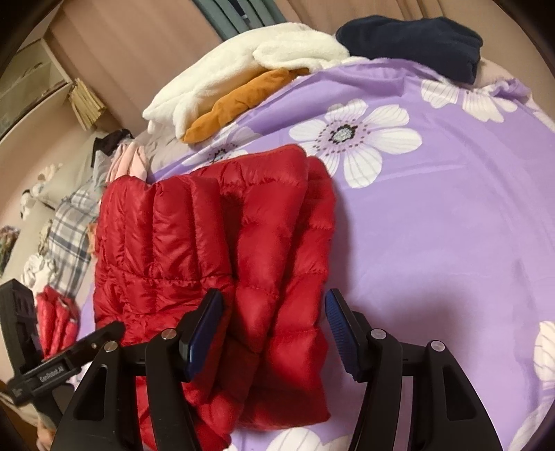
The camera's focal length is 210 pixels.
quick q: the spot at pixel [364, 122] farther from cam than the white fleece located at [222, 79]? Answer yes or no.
No
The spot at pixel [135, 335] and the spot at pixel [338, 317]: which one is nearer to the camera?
The spot at pixel [338, 317]
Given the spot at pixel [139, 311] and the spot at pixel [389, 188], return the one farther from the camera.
The spot at pixel [389, 188]
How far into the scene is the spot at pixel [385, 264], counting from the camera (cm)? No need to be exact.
16 centimetres
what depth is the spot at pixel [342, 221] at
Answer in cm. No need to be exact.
21 centimetres
